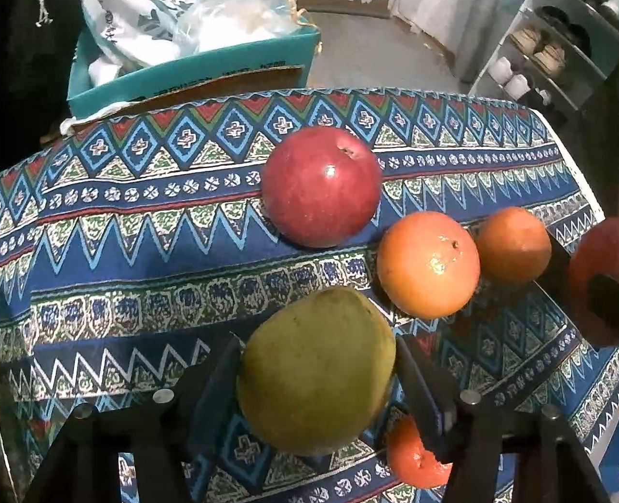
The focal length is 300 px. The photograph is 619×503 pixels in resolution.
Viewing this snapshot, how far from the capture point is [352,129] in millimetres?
226

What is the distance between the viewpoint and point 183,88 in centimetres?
30.8

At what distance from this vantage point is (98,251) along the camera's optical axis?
14.4 centimetres

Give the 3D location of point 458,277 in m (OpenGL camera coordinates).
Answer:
(0.082, -0.014, -0.148)

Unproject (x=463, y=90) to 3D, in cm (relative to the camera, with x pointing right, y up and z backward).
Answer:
(68.1, 72.4, -104.7)

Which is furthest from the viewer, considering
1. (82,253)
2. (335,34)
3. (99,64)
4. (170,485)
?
(335,34)

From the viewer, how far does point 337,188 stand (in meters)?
0.144

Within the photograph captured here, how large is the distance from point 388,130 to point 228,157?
0.135 m

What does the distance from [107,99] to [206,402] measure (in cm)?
36.4

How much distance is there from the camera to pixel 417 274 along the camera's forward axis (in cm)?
14.9

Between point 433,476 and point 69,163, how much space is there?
0.964 ft

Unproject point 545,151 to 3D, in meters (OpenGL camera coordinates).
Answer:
(0.315, 0.139, -0.287)

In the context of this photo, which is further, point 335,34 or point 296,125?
point 335,34

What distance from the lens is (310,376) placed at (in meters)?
0.084

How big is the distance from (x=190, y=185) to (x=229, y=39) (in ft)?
0.932

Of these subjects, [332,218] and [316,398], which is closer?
[316,398]

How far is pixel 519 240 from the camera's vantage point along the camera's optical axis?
175 millimetres

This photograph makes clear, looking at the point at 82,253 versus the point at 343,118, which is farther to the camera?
the point at 343,118

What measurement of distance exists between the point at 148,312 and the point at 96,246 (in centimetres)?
5.4

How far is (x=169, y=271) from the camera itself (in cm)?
15.9

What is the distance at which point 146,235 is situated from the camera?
0.531ft

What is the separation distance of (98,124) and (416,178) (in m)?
0.265

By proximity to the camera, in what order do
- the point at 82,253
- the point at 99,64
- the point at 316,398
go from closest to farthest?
1. the point at 316,398
2. the point at 82,253
3. the point at 99,64
